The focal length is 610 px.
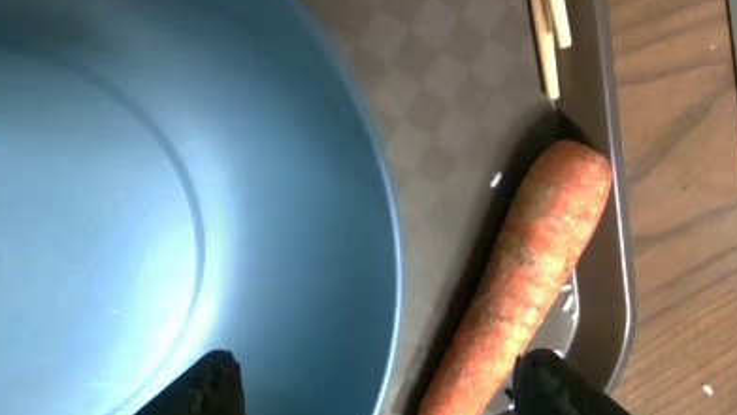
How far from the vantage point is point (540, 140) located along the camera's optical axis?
20.9 cm

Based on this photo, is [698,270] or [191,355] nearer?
[191,355]

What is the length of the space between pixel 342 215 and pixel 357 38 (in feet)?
0.184

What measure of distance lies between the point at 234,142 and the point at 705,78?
18.2 centimetres

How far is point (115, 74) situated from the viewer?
0.506ft

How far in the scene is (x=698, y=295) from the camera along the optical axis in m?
0.261

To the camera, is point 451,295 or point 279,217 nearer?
point 279,217

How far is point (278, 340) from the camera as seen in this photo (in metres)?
0.178

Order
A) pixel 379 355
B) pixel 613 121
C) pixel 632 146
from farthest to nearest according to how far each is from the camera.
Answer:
1. pixel 632 146
2. pixel 613 121
3. pixel 379 355

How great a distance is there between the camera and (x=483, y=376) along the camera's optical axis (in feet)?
0.660

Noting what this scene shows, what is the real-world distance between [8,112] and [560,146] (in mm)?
158

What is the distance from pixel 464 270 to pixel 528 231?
0.098 ft

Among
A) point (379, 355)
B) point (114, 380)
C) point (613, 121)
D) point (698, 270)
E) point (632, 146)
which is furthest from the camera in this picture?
point (698, 270)

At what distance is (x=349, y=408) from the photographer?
0.531ft

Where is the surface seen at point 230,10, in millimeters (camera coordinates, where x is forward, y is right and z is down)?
(138, -31, -45)

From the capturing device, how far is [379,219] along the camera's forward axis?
0.150 metres

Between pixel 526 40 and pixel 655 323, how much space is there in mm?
136

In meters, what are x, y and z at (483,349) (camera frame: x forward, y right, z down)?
(0.199, 0.037, 0.045)

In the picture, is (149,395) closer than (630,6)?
Yes

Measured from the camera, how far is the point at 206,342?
0.185 m

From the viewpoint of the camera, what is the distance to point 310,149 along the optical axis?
156 mm

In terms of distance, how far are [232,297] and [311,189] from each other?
0.044 metres

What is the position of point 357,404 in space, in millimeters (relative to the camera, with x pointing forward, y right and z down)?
(160, -3, 50)
